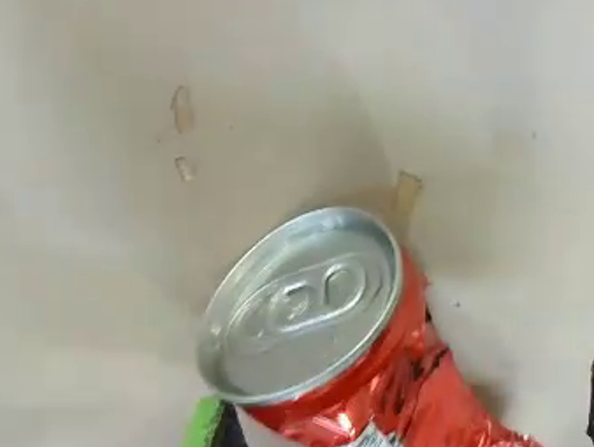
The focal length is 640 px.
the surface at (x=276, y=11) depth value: 13.0cm
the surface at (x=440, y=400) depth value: 15.6cm
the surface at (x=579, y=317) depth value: 18.8cm
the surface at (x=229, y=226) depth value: 15.7cm
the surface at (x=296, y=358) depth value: 12.2cm
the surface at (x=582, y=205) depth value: 16.4cm
